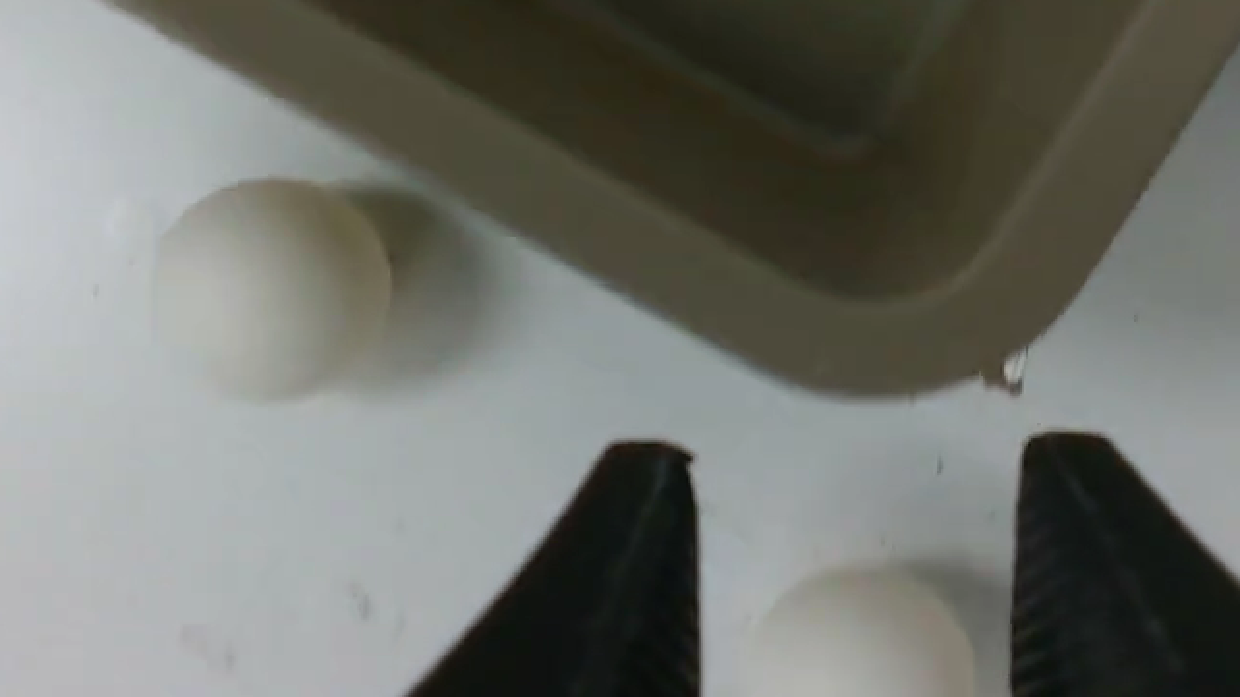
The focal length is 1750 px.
Looking at the picture, what's the actual width of the plain off-white ball at pixel x=269, y=259? Reply in plain English. Roughly 3.8 centimetres.
The plain off-white ball at pixel x=269, y=259 is how far from the camera? Reply in plain English. About 28.7 centimetres.
